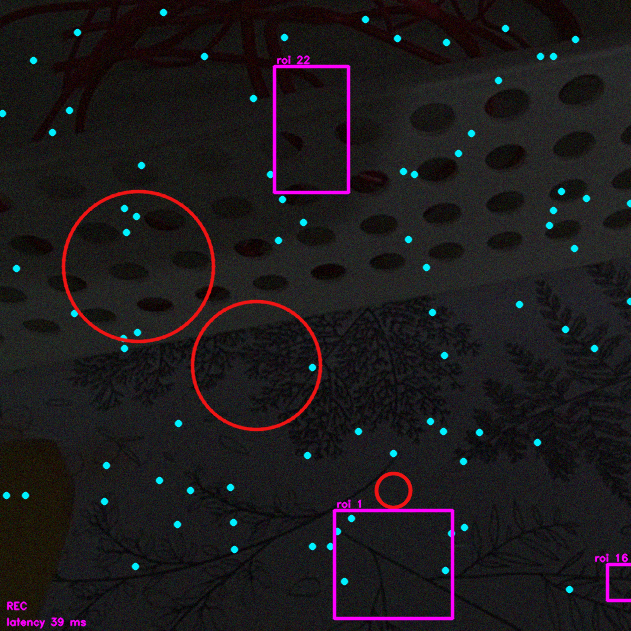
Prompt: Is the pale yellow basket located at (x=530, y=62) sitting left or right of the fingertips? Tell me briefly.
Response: Confirmed: right.

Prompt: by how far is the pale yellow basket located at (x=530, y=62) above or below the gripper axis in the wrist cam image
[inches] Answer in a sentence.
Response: Moving 1.7 in up aligns it.

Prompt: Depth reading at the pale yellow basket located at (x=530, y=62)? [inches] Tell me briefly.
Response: Somewhere near 4.9 in.

